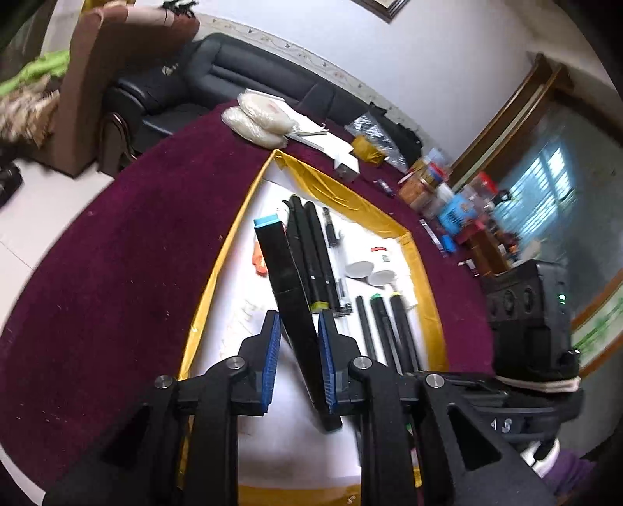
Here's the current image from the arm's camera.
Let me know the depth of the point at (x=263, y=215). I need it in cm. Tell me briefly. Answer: It's about 23.6 cm away.
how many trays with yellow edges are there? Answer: just one
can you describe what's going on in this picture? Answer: a black gripper is holding a long dark stick-like item with a light blue end above a white tray edged in yellow tape. the tray has several dark pens or markers and some white items in it, and it sits on a table covered in maroon cloth. behind it there's a black sofa, a brown armchair and a cluttered group of containers.
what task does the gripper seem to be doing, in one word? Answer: sorting
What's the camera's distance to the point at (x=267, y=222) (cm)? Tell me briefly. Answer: Roughly 10.2 cm from the viewpoint.
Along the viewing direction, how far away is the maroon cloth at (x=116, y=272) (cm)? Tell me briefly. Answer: Roughly 12.2 cm.
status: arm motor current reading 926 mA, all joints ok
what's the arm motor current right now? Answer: the arm motor current is 926 mA.
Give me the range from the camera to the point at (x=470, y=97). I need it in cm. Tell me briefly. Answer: 122.3 cm or so.
